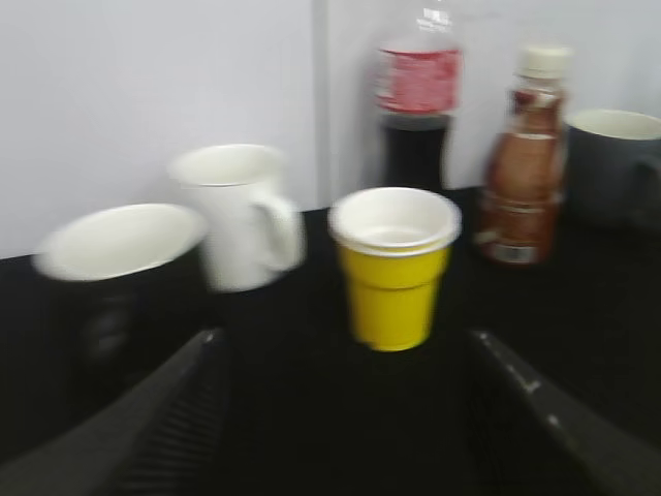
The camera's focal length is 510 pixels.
From this vantage point, how far off is the spot at pixel x=533, y=34 (cm)? Just the number. -> 50.6
